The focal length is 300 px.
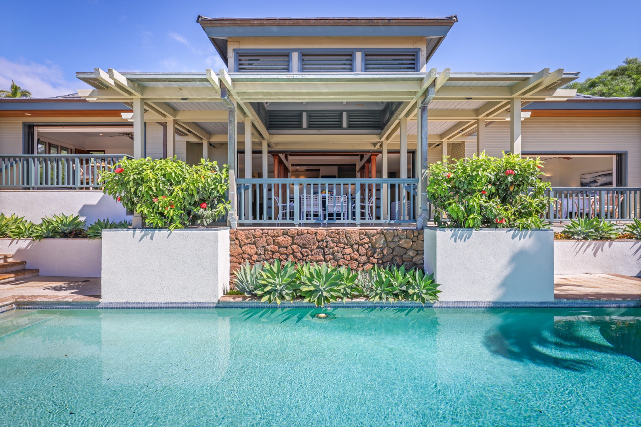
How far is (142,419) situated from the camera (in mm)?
2090

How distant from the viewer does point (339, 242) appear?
5.21 metres

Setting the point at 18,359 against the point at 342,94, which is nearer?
the point at 18,359

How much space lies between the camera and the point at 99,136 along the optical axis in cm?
1105

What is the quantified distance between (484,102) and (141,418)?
7.63 metres

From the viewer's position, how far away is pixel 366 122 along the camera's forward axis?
29.3ft

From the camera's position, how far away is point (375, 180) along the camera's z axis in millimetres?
5418

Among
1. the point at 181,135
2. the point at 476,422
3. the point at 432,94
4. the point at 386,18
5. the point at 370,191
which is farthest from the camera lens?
the point at 370,191

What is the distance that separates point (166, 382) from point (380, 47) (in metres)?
7.98

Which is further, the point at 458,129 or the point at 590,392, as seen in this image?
the point at 458,129

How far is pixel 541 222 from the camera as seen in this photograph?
4.47 meters

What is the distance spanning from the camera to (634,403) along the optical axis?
7.31ft

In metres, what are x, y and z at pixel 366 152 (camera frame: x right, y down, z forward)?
(1.52, -2.04, 10.00)

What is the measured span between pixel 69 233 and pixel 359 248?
5.93m

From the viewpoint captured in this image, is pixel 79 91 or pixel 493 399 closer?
pixel 493 399

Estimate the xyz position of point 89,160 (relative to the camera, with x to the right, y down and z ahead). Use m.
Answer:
(-5.16, -1.18, 6.76)

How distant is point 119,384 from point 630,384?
13.7 feet

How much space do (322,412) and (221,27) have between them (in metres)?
8.18

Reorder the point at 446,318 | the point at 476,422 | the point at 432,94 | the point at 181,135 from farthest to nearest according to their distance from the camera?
the point at 181,135, the point at 432,94, the point at 446,318, the point at 476,422

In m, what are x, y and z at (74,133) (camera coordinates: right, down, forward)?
(-8.55, -2.79, 10.52)

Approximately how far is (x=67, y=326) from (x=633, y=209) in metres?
11.3

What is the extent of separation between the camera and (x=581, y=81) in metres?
25.2

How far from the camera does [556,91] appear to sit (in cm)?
560
